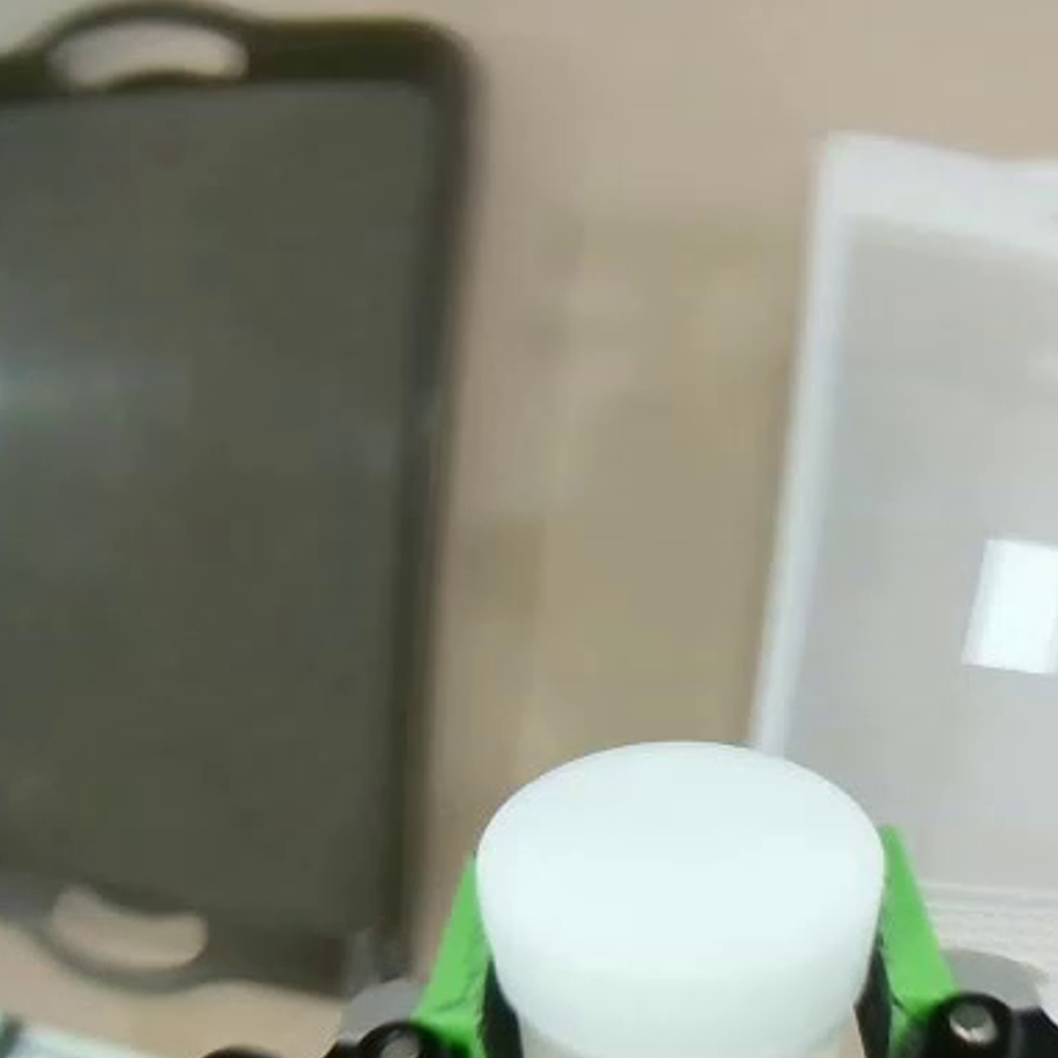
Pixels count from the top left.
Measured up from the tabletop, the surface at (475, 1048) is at 27.9 cm.
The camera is 37.2 cm above the tabletop.
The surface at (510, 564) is 0.0 cm above the tabletop.
